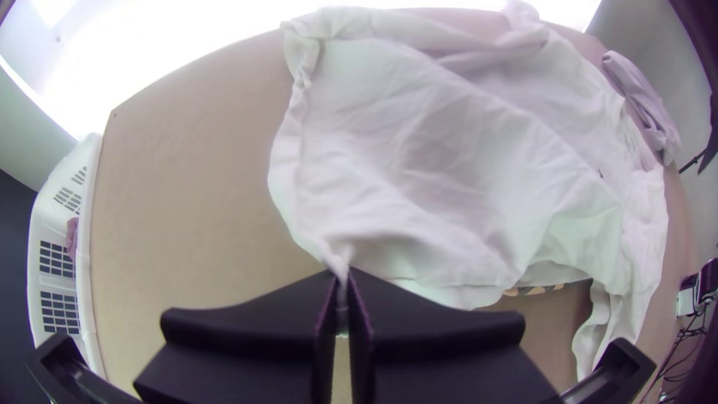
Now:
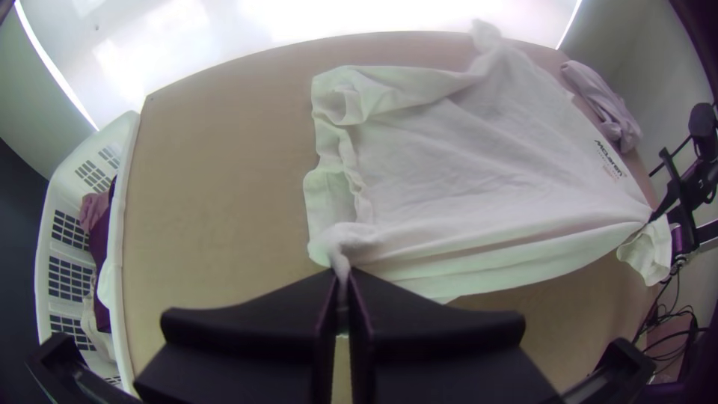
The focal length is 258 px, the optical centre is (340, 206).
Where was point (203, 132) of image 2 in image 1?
[160, 165]
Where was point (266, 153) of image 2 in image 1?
[235, 201]
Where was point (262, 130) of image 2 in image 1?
[229, 162]
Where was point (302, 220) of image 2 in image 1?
hidden
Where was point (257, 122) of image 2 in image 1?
[224, 148]
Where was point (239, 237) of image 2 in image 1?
hidden
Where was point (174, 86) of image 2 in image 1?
[136, 96]
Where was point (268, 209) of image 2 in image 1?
[241, 290]
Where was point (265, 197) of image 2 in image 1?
[237, 272]
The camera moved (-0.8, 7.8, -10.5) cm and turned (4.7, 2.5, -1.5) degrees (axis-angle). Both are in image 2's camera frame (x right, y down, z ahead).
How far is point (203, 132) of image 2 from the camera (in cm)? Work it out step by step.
Same point in image 1: (160, 165)
Lens distortion: too large to triangulate
Estimated depth ~ 33.8 cm
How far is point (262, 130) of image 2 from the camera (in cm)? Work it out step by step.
Same point in image 1: (229, 162)
Lens distortion: too large to triangulate
Estimated depth ~ 33.2 cm
